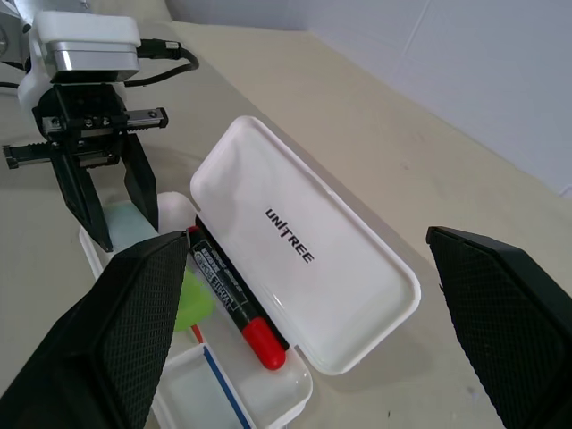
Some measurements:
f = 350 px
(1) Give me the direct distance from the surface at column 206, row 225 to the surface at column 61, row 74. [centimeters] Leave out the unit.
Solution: 15.1
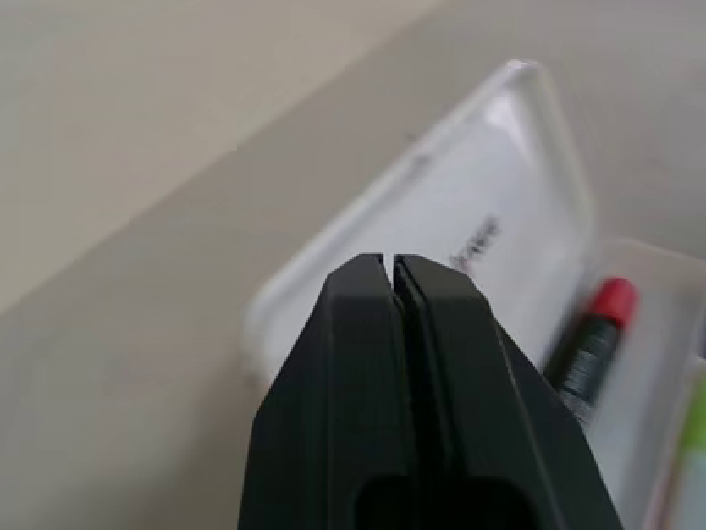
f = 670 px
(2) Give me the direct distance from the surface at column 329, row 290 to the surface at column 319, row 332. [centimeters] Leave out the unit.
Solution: 0.8
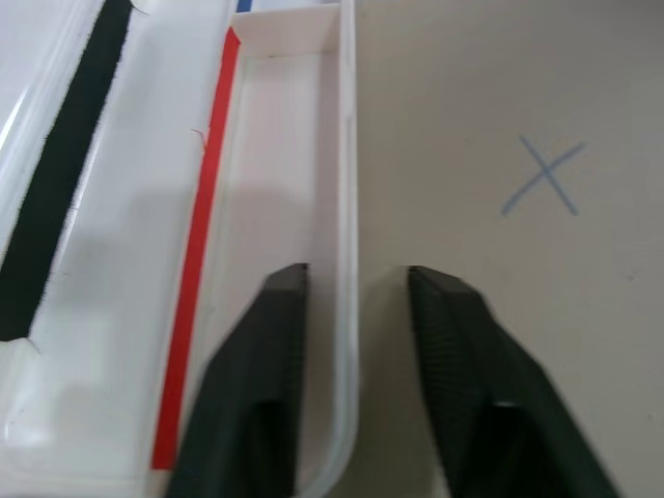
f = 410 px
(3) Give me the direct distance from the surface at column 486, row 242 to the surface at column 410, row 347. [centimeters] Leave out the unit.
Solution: 3.6
